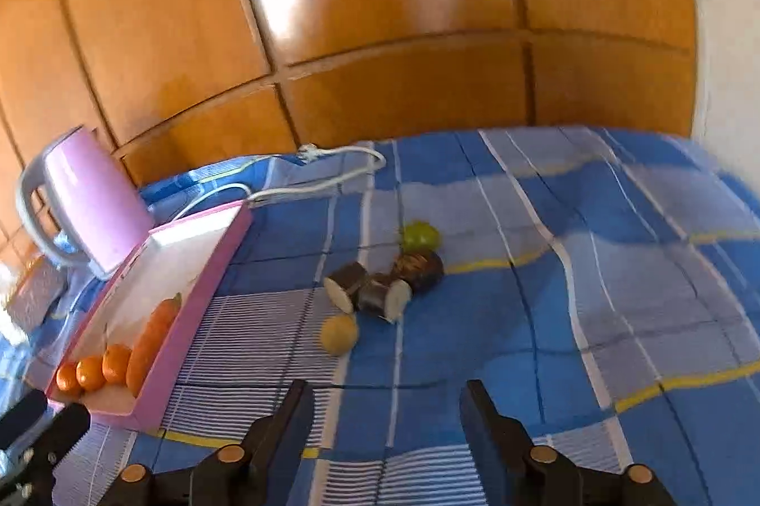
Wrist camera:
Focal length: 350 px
If someone viewed this photo upside down, would the small yellow fruit at x=339, y=333 look higher than the green fruit at x=420, y=235 to them? Answer in JSON.
Answer:
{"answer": "yes"}
After flipping this image so top swaps with bottom, is the carrot on the right or left? Answer in JSON.
Answer:
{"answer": "left"}
Looking at a see-through print of this image from the printed side, is the small yellow fruit at x=339, y=333 to the left or right of the carrot? Answer in JSON.
Answer:
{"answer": "right"}
